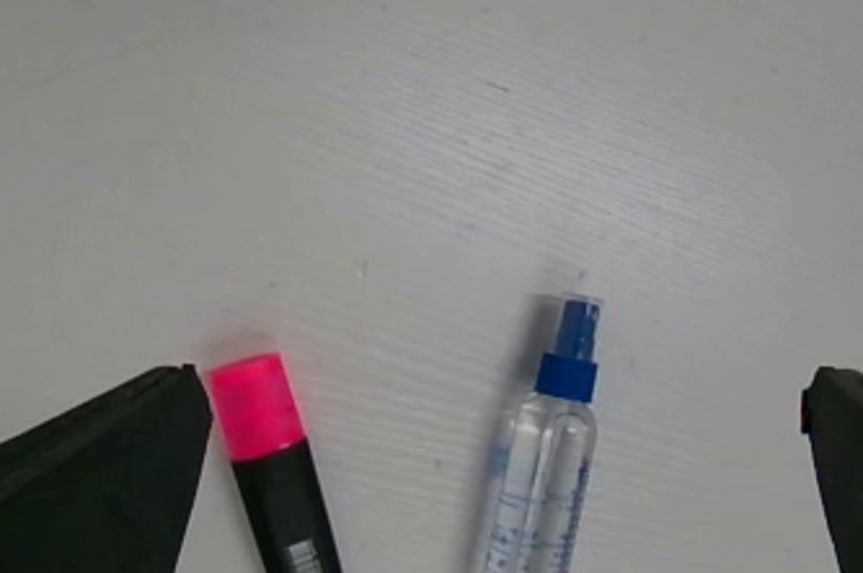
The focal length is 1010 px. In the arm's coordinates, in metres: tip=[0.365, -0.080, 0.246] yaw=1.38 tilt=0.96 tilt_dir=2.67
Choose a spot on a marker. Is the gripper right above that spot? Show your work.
Marker: pixel (264, 432)
Where the gripper would land: (294, 336)
Gap right in the image ~ -0.012 m
Gap up in the image ~ -0.033 m
Image right, in the arm's axes = (cos(yaw), sin(yaw)) = (cos(1.38), sin(1.38)) = (0.190, 0.982)
Image up, in the arm's axes = (-sin(yaw), cos(yaw)) = (-0.982, 0.190)
Move = gap right * image right + gap up * image up = -0.012 * (0.190, 0.982) + (-0.033) * (-0.982, 0.190) = (0.030, -0.018) m
Target = tip + move = (0.365, -0.080) + (0.030, -0.018) = (0.395, -0.098) m
Distance to move = sqrt(0.030**2 + (-0.018)**2) = 0.035 m
Lined up (within 0.02 m)? 0.035 >= 0.02, so no
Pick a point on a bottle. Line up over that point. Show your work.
Bottle: pixel (541, 463)
Where the gripper would land: (294, 336)
Gap right in the image ~ 0.091 m
Gap up in the image ~ -0.050 m
Image right, in the arm's axes = (cos(yaw), sin(yaw)) = (cos(1.38), sin(1.38)) = (0.190, 0.982)
Image up, in the arm's axes = (-sin(yaw), cos(yaw)) = (-0.982, 0.190)
Move = gap right * image right + gap up * image up = 0.091 * (0.190, 0.982) + (-0.050) * (-0.982, 0.190) = (0.066, 0.080) m
Target = tip + move = (0.365, -0.080) + (0.066, 0.080) = (0.431, 0.000) m
Distance to move = sqrt(0.066**2 + 0.080**2) = 0.104 m
Lined up before moving (within 0.02 m)? 0.104 >= 0.02, so no
